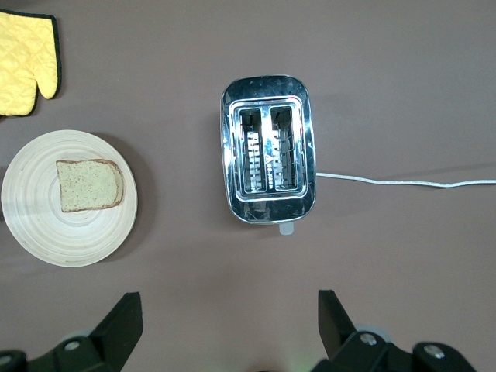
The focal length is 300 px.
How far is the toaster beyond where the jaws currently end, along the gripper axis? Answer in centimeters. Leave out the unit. 35.5
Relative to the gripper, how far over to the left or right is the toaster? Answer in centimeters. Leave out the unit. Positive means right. +4.4
